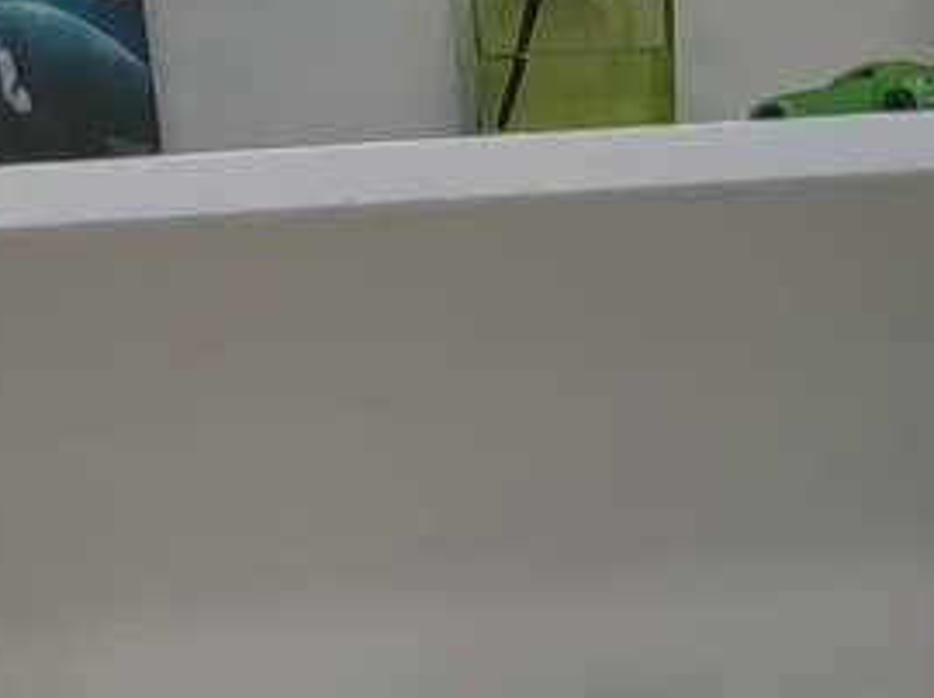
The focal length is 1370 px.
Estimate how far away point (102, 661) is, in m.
0.668
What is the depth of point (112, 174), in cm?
39.4
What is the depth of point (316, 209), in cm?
37.9
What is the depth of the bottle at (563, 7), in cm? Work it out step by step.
Actual size ≈ 9.3 cm
Edges: (460, 12), (671, 3)
Apparent size = sqrt((671 - 460)^2 + (12 - 3)^2) = 211 px
Distance = focal length * actual size / apparent size = 1370 * 9.3 / 211 = 60.4 cm
